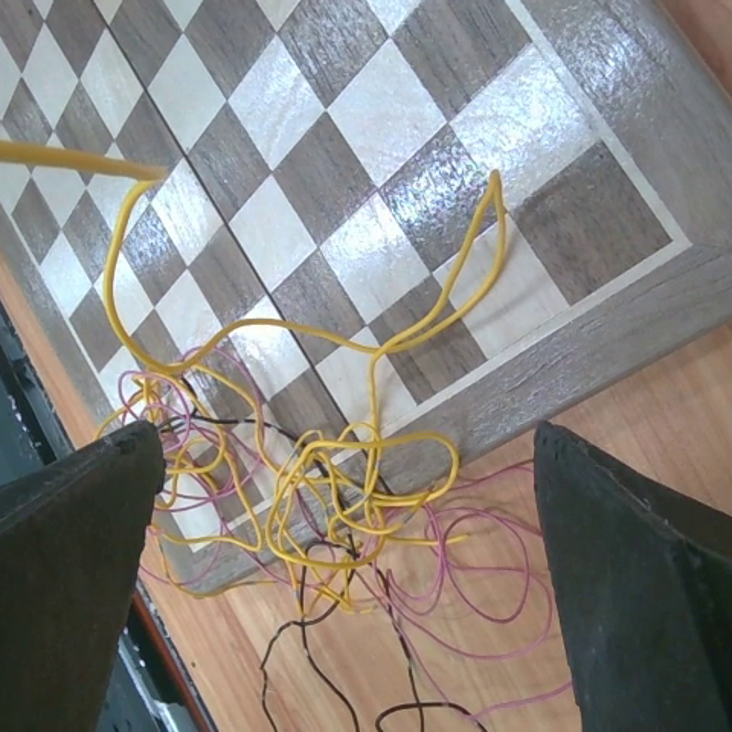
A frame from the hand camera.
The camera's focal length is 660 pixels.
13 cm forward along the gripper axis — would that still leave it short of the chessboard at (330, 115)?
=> Nope.
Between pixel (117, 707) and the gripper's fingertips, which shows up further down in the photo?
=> Pixel (117, 707).
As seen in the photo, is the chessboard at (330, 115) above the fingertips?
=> Yep.
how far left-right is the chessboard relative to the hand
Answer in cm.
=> 0.6 cm left.
